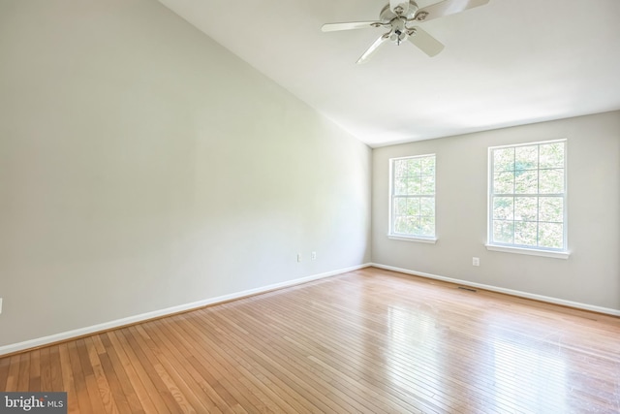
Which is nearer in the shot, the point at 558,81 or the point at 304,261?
the point at 558,81

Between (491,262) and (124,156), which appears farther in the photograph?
(491,262)

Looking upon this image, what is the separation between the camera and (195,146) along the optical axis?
346 centimetres

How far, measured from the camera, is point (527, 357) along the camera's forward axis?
2.40 m

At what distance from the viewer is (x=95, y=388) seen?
1966 mm

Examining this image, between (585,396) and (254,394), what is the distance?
222 cm

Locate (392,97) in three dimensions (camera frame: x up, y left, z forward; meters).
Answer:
(1.46, -1.10, 3.82)

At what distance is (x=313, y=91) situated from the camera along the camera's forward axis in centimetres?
420

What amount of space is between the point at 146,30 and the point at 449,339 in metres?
4.44

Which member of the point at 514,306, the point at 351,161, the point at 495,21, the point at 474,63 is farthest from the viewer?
the point at 351,161

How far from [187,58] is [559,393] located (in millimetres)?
4595

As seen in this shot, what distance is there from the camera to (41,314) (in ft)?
8.38

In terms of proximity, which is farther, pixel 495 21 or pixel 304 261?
pixel 304 261

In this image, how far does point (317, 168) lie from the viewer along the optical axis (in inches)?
189

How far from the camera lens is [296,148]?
4496mm

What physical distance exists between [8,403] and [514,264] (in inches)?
209

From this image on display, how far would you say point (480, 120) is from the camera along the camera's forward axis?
404cm

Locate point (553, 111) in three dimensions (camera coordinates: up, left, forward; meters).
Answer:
(1.17, -2.98, 3.51)

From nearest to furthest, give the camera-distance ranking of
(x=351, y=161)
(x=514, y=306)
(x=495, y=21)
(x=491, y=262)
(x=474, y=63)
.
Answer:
(x=495, y=21) → (x=474, y=63) → (x=514, y=306) → (x=491, y=262) → (x=351, y=161)

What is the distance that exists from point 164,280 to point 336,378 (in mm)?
2212

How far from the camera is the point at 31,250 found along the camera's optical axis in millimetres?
2508

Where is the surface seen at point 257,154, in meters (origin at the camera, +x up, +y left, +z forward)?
(0.73, 0.74, 4.02)

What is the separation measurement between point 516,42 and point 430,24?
0.77 metres
